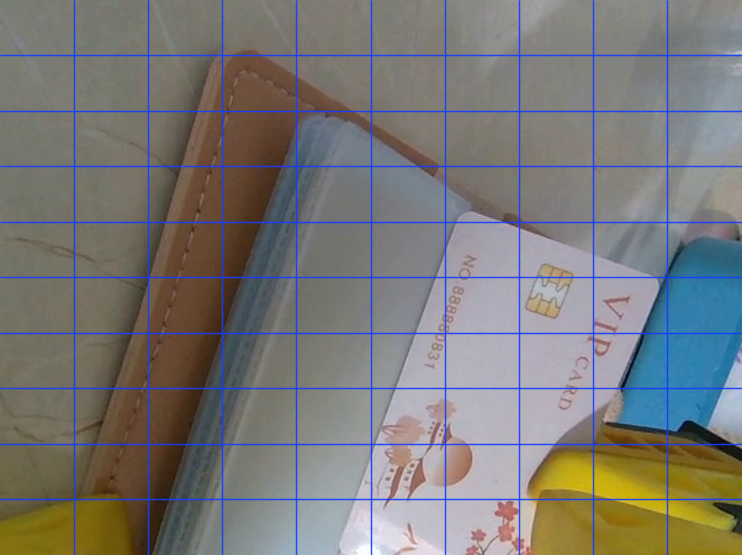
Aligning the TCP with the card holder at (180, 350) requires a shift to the left.
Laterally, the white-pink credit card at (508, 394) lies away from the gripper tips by 4.3 cm to the right.
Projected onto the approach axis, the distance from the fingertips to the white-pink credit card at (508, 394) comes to 4.4 cm.
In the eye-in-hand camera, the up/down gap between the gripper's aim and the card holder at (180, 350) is 2.6 cm up.
